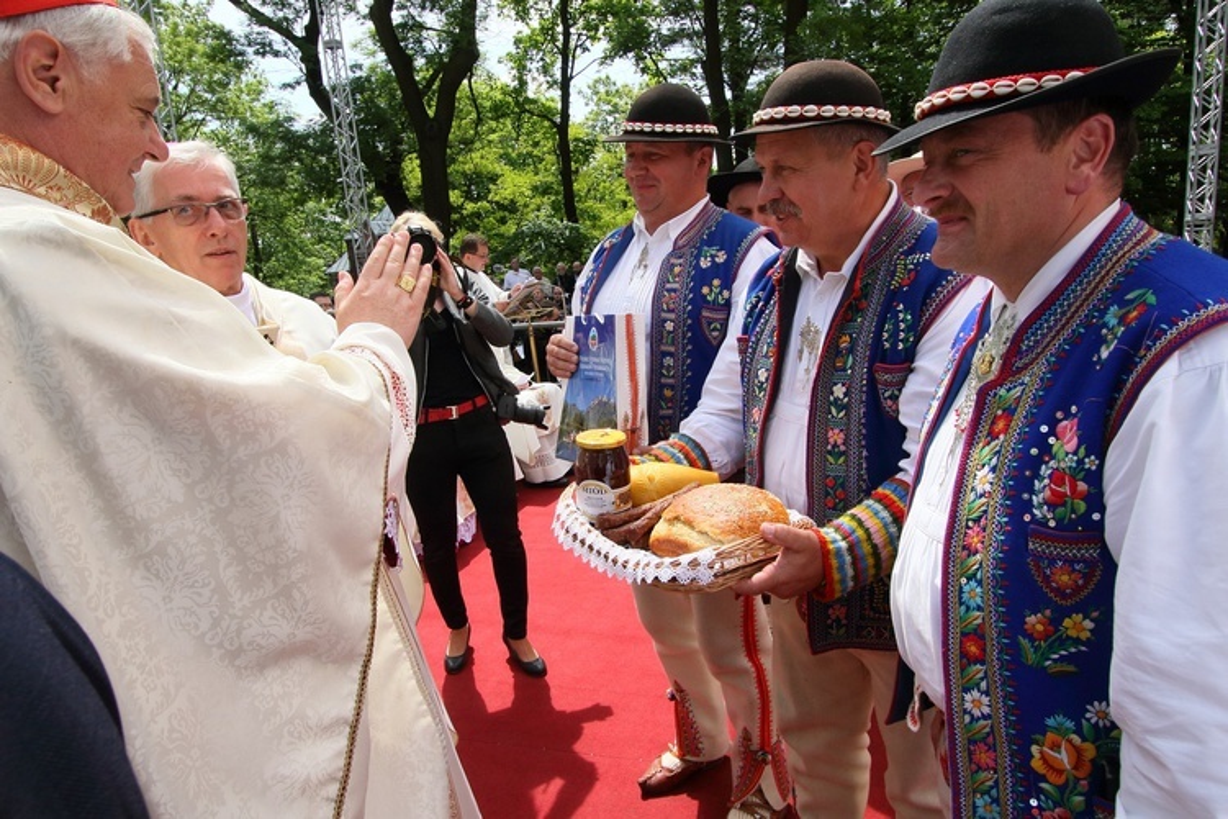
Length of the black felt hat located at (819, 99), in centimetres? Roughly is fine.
About 28 centimetres.
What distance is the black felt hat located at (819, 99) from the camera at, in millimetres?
About 1663 millimetres.
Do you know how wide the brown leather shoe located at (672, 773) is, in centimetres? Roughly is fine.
About 9 centimetres.
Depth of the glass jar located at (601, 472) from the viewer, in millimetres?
About 1663 millimetres.
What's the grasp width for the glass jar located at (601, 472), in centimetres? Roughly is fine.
About 10 centimetres.
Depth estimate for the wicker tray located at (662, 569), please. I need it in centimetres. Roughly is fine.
About 143 centimetres.
